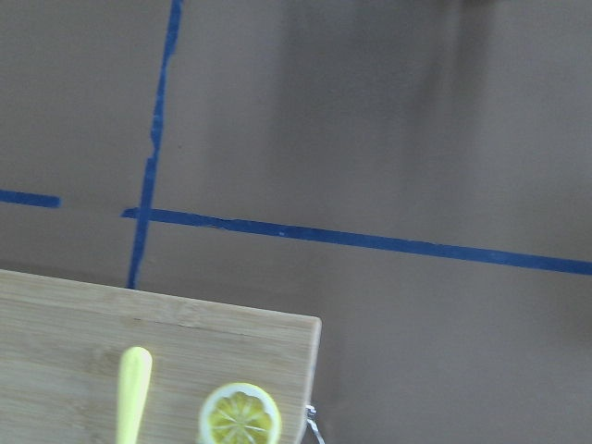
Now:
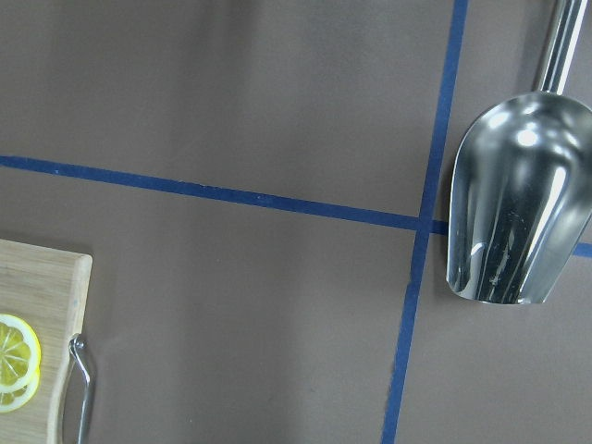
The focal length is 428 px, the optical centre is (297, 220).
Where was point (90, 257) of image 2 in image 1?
[320, 321]
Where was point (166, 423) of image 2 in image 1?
out of view
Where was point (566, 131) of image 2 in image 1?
out of view
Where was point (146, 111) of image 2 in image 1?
[372, 171]
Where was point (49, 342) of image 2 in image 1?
[287, 410]
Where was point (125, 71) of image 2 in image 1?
[349, 133]
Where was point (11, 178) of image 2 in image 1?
[233, 242]
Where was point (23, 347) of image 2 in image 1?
[263, 416]
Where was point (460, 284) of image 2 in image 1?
out of view
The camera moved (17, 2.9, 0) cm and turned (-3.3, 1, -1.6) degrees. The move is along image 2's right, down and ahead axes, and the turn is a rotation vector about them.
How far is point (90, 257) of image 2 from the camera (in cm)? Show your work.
Match in image 1: (320, 321)
Lens distortion: small
Corrected for the turn = (320, 321) rotated by (3.3, -1, 1.6) degrees = (310, 296)
Disparity in x = 310 − 90 = 220 px
Pixels from centre = 310 − 297 = 13 px
Depth = (focal length × move right − pixels from centre × move ahead) ÷ disparity = (428 × 17 − 13 × 0) ÷ 220 = (7276 − 0) ÷ 220 = 7276 ÷ 220 = 33.1 cm
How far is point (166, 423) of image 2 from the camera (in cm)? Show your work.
Match in image 1: out of view, so can't triangulate
Depth by eye ≈ 33.4 cm
